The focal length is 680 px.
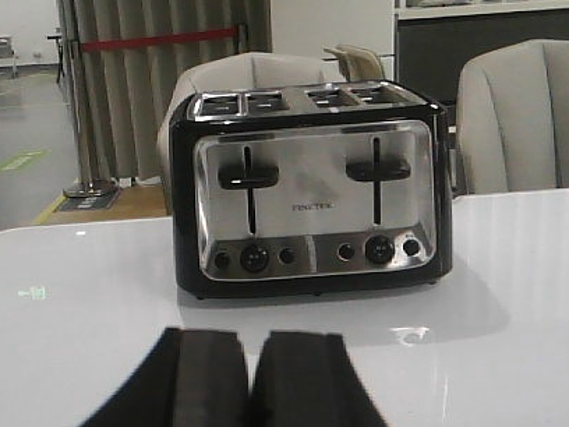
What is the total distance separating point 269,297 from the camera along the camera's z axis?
659mm

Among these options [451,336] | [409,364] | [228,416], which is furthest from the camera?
[451,336]

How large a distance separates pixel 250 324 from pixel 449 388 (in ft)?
0.620

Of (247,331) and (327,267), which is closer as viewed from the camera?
(247,331)

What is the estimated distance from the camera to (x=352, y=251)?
0.635 meters

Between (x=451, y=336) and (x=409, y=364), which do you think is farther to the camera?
(x=451, y=336)

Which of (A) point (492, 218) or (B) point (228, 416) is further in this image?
(A) point (492, 218)

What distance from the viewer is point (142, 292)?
68.9cm

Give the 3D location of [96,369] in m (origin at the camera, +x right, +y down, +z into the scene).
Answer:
(-0.151, 0.125, 0.544)

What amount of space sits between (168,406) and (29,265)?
74.6cm

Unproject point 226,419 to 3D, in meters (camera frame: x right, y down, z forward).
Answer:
(-0.008, 0.028, 0.092)

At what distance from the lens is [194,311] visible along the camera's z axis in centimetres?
63.9

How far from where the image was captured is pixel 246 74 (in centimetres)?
158.5

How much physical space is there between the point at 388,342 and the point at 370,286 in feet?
0.294

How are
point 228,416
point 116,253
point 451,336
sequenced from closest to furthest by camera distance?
point 228,416 → point 451,336 → point 116,253

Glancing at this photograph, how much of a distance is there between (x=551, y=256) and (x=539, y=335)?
185mm

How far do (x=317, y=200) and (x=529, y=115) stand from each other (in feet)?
3.092

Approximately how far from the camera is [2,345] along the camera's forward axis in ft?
1.948

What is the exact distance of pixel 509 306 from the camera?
618 millimetres

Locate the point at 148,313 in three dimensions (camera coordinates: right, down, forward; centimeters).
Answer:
(-12.9, 9.4, 64.1)

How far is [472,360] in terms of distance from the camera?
0.529 metres

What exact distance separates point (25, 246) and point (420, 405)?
575 mm

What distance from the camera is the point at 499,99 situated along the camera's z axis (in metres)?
1.397
